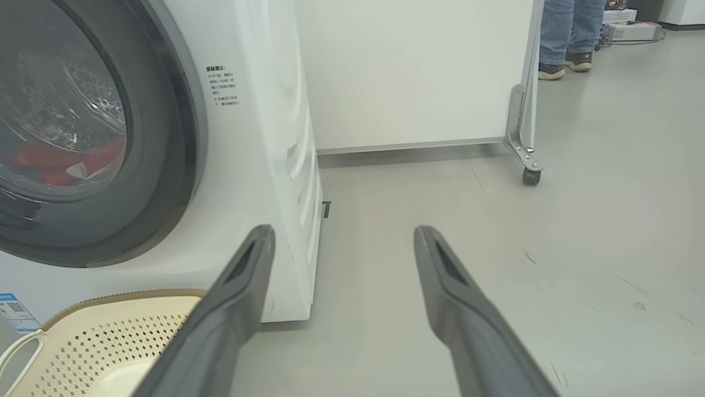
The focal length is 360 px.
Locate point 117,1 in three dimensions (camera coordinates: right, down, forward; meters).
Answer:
(-0.224, -0.189, 0.342)

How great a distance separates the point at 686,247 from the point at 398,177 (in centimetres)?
67.6

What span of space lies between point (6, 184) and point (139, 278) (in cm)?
22.0

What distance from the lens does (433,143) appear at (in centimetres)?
111.3

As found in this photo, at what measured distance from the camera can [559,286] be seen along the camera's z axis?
2.297ft

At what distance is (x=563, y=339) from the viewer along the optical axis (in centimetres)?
60.1

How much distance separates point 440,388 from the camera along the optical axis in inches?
21.10

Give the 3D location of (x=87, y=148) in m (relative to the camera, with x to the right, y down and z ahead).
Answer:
(-0.382, -0.073, 0.501)

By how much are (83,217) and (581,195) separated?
106.9cm

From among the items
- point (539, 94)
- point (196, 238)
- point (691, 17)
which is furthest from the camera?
point (691, 17)

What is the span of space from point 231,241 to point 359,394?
303 mm

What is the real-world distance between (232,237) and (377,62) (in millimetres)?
662

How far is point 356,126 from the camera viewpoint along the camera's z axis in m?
1.078

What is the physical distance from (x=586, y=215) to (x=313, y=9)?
82.0cm

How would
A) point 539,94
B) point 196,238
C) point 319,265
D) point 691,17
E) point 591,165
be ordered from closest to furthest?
point 196,238 < point 319,265 < point 591,165 < point 539,94 < point 691,17

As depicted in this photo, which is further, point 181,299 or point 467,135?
point 467,135

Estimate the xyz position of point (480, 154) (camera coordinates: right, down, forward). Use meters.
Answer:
(0.405, -0.141, 1.201)

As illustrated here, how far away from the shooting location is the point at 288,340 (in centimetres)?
62.2

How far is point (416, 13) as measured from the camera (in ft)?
3.009

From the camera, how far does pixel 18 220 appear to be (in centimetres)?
44.7

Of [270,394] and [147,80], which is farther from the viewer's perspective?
[270,394]

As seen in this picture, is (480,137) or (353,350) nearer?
(353,350)

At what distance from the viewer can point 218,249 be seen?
1.727 ft
